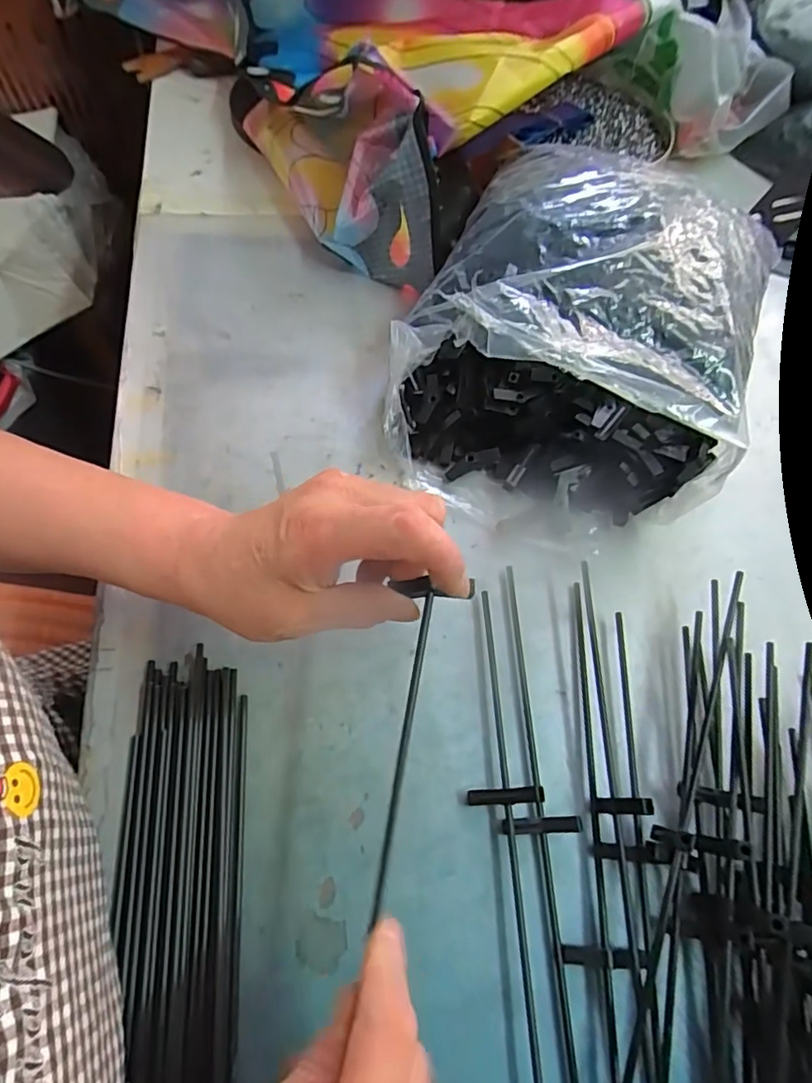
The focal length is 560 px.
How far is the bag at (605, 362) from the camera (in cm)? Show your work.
Endpoints: (389, 332), (757, 332)
True span ~ 26.1 cm
Apparent span = 757 - 389 = 368 px
Depth = focal length * true span / apparent span = 560 * 26.1 / 368 = 39.7 cm
